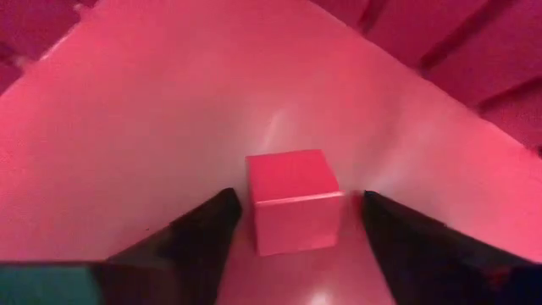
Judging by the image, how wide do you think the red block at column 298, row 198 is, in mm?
29 mm
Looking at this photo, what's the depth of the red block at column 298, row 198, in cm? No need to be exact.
9 cm
